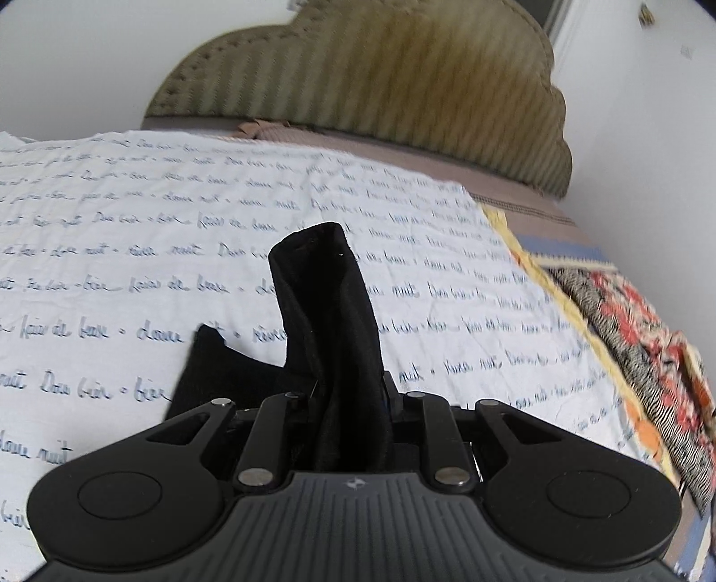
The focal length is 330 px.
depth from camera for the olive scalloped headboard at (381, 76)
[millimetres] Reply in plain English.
Looks like 942 mm.

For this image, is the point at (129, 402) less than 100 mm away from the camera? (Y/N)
N

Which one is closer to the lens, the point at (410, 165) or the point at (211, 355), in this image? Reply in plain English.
Going with the point at (211, 355).

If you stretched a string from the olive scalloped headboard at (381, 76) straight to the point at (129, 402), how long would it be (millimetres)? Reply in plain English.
Roughly 1129 mm.

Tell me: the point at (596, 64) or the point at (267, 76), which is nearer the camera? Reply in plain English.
Pretty sure it's the point at (267, 76).

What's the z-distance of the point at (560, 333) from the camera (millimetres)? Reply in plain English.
I'd say 544 mm.

